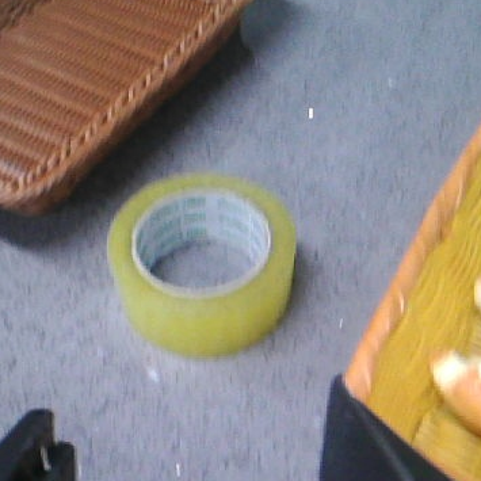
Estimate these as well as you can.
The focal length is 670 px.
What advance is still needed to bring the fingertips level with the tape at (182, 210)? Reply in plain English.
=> It's 31.2 cm.
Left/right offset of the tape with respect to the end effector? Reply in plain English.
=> Roughly 0.4 cm to the left for the tape.
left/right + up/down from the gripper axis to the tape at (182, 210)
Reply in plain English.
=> It's 0.4 cm to the left and 4.2 cm down in the gripper's frame.
